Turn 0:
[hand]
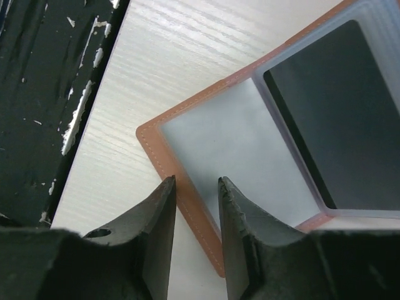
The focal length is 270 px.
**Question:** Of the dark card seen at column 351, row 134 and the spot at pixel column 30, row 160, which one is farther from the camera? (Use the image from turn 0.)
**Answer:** The spot at pixel column 30, row 160

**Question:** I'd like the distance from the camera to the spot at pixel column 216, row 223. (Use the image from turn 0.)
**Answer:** 16.5 cm

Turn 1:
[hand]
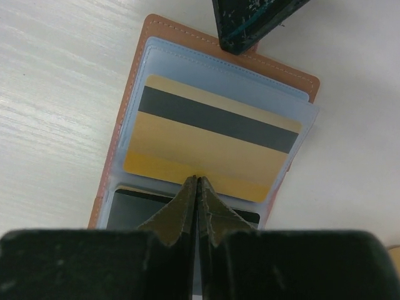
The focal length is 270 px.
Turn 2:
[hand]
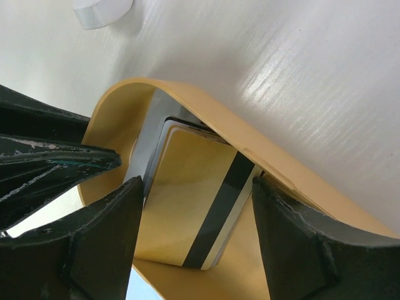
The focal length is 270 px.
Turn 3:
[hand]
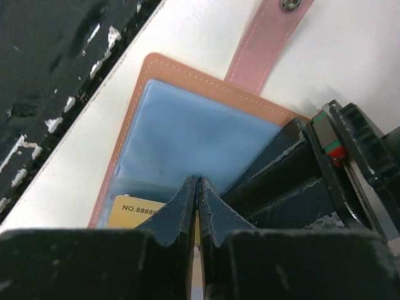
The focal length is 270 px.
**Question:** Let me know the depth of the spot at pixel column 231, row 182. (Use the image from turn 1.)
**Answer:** 15.2 cm

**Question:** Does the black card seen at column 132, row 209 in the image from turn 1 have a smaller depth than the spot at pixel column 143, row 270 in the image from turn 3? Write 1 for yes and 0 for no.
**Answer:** 0

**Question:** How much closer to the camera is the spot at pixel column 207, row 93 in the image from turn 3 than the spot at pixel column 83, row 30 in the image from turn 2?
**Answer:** 6.6 cm

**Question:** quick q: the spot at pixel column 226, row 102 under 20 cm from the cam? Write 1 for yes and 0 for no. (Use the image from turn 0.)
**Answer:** 1

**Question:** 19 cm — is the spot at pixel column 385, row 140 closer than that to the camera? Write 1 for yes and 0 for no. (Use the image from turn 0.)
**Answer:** 1

